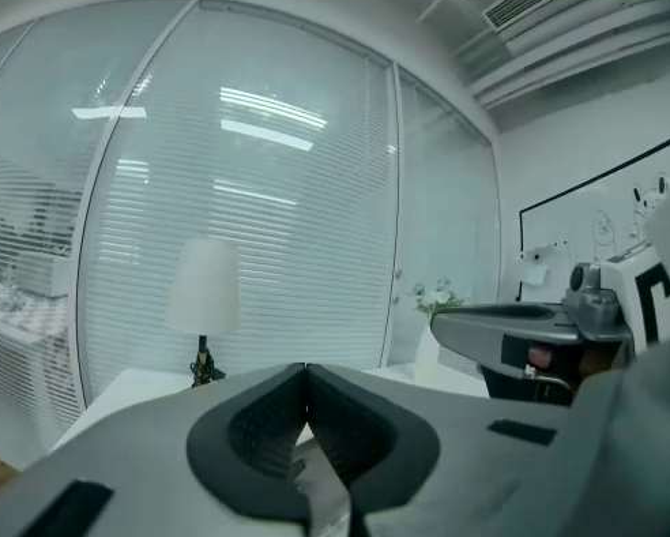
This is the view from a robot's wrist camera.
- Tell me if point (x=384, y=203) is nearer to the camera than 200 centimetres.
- Yes
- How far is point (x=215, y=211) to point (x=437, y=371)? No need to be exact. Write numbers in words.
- One hundred six centimetres
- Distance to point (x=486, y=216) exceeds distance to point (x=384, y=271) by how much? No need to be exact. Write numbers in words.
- Forty-five centimetres
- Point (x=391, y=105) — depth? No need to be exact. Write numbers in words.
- Eighty-seven centimetres
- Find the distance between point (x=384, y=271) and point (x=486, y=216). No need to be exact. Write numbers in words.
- One hundred four centimetres
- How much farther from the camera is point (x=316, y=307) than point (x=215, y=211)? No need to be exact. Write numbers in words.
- Fifteen centimetres
